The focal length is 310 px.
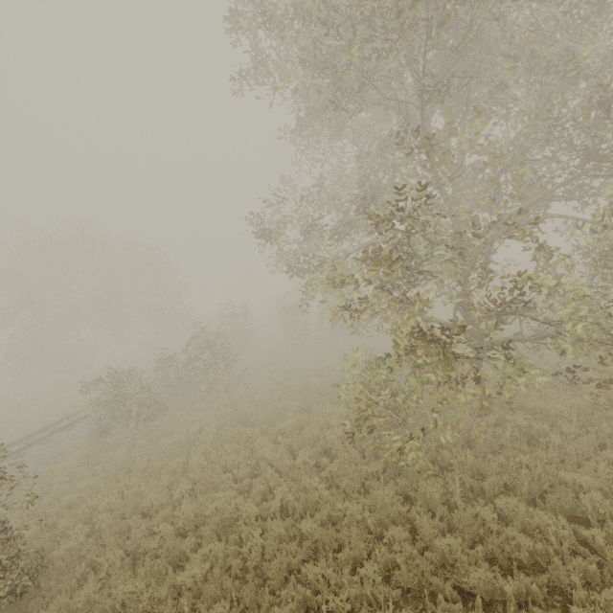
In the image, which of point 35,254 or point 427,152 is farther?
point 35,254

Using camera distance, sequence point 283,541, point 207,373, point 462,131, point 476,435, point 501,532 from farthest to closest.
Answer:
point 207,373, point 462,131, point 476,435, point 283,541, point 501,532

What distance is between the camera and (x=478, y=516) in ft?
19.9

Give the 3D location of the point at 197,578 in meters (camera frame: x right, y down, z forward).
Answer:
(-2.17, 5.44, 6.12)

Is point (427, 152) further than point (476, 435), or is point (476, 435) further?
point (476, 435)

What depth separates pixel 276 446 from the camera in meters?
10.3

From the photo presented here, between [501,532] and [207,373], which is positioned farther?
[207,373]

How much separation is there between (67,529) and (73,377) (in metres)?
26.8

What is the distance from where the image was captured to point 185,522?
7.93 m

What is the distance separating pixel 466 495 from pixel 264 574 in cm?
480

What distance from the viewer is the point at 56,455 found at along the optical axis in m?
13.5

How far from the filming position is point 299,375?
650 inches

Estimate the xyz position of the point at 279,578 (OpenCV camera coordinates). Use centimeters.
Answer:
(-54, 536, 603)

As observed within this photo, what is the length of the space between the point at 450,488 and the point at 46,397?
98.1 feet

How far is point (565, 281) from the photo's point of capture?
79.3 ft

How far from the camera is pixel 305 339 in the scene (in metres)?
23.9

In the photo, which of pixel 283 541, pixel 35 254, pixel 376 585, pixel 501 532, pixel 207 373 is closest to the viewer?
pixel 376 585

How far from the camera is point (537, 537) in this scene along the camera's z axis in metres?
5.61

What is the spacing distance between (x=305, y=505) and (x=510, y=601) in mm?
4273

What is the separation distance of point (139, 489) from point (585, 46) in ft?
52.7

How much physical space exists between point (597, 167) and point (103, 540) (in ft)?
50.3

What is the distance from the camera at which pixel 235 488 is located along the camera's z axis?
907 cm
